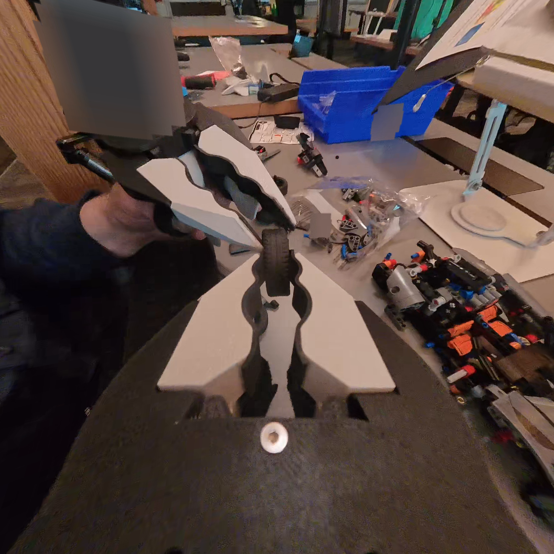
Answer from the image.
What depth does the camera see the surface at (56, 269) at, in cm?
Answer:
27.5
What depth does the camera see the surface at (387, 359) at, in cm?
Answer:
7.1
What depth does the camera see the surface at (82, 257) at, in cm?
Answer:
28.0
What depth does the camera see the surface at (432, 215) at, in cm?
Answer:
37.3
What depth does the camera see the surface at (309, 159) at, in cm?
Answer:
46.2
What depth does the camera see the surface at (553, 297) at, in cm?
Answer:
27.7
